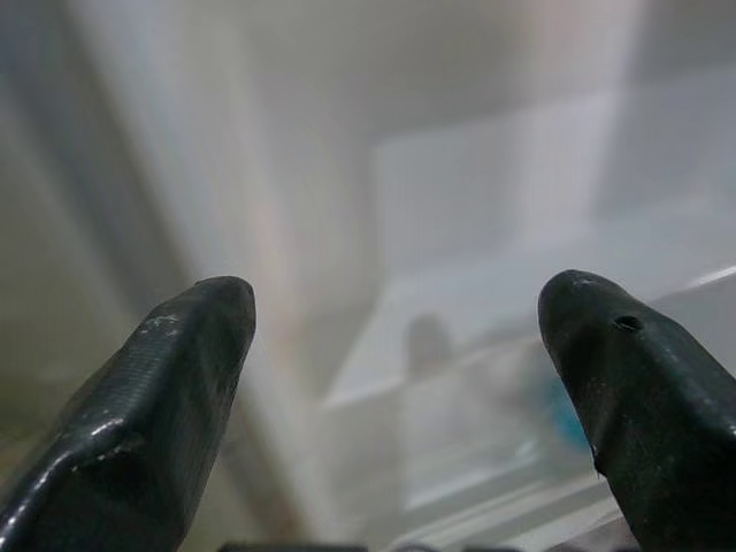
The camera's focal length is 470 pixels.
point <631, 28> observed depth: 24.0 centimeters.
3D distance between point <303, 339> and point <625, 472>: 22.5 centimeters.
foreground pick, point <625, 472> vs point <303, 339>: Point <625, 472>.
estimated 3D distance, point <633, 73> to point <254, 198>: 21.7 centimeters.
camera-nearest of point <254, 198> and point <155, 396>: Point <155, 396>.
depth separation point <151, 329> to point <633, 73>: 18.6 centimeters.
